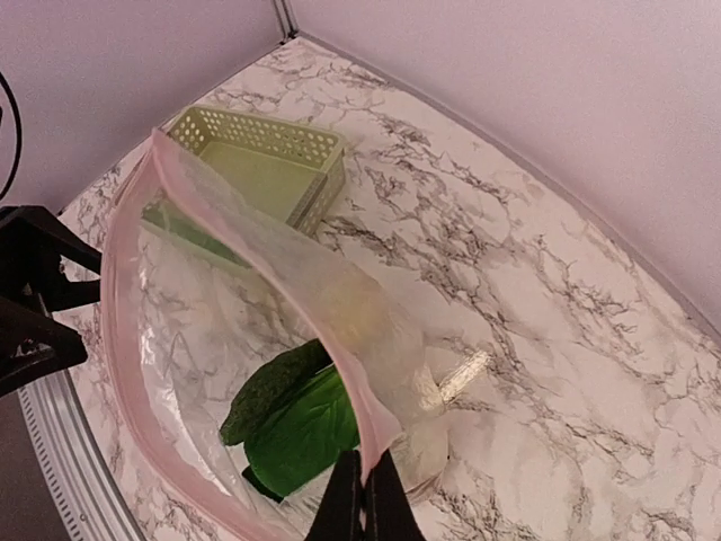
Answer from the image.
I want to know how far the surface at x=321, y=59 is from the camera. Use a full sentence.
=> The estimated depth of the surface at x=321, y=59 from the camera is 68.0 centimetres.
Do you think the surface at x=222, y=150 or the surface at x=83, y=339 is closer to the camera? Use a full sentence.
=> The surface at x=222, y=150 and the surface at x=83, y=339 differ in depth, and the closer of them is the surface at x=83, y=339.
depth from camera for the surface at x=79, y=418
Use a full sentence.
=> In this image, the depth of the surface at x=79, y=418 is roughly 43.6 centimetres.
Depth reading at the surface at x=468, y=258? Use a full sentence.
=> The surface at x=468, y=258 sits 45.5 centimetres from the camera.
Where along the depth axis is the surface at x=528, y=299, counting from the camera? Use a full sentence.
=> The scene depth at the surface at x=528, y=299 is 42.1 centimetres.
